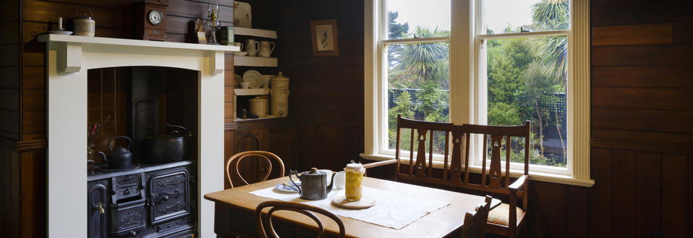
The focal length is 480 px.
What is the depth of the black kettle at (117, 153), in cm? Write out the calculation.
Opposite edges: (98, 153), (132, 153)
Actual size: about 21.9 cm
Size in the image = 132 - 98 = 34 px
Depth = focal length * actual size / size in the image = 480 * 21.9 / 34 = 309.2 cm
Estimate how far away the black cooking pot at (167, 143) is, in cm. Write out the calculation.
Opposite edges: (142, 143), (189, 143)
Actual size: about 32.7 cm
Size in the image = 189 - 142 = 47 px
Depth = focal length * actual size / size in the image = 480 * 32.7 / 47 = 334.0 cm
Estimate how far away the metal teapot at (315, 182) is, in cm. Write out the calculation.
Opposite edges: (288, 174), (336, 174)
Actual size: about 21.2 cm
Size in the image = 336 - 288 = 48 px
Depth = focal length * actual size / size in the image = 480 * 21.2 / 48 = 212.0 cm
